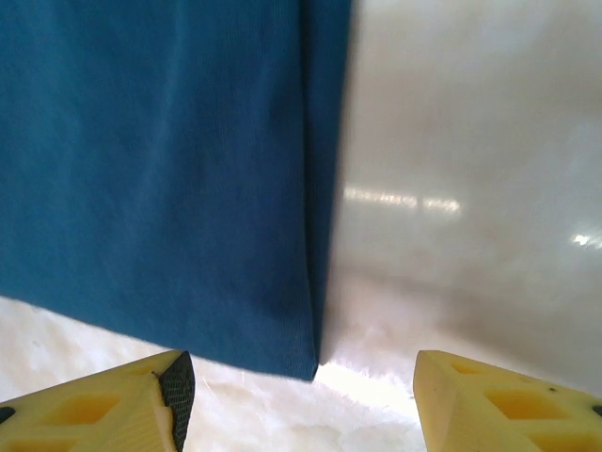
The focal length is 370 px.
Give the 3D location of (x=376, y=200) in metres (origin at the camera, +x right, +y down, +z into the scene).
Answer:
(0.023, -0.009, 0.111)

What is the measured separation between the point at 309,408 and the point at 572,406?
8.7 centimetres

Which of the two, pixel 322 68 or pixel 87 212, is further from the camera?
pixel 87 212

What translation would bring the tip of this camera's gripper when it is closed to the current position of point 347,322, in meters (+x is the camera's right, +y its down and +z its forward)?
(0.014, -0.005, 0.027)

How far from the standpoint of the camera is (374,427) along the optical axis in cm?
12.1

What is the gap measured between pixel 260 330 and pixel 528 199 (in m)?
0.091

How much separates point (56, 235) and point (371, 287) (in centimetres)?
15.1

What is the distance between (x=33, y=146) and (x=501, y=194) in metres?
0.202

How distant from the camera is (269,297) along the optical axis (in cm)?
12.4

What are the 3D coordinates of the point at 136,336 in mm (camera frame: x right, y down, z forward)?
(-72, 46, 160)

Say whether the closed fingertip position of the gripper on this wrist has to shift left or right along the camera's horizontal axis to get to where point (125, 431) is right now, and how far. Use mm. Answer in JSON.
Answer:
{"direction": "left", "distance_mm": 30}

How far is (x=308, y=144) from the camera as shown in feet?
0.376

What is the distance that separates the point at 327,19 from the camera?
10.7 cm

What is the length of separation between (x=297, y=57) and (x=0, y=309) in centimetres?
23.4

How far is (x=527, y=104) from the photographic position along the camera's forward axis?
0.092 meters

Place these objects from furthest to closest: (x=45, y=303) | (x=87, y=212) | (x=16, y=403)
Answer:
1. (x=45, y=303)
2. (x=87, y=212)
3. (x=16, y=403)

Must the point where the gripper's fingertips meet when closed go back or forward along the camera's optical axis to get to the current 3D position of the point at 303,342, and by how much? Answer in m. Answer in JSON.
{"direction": "forward", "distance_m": 0.029}

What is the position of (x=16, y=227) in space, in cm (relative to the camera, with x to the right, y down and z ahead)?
(-14.6, -0.1, 18.8)

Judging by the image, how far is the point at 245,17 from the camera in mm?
112

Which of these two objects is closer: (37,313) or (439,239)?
(439,239)

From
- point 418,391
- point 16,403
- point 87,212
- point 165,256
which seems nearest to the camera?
point 16,403

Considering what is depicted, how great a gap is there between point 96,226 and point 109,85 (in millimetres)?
60

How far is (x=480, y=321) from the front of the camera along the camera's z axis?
103 millimetres

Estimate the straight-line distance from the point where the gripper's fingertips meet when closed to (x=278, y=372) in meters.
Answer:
0.042

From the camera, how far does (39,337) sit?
0.206 metres

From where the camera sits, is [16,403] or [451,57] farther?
[451,57]

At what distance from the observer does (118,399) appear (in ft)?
0.226
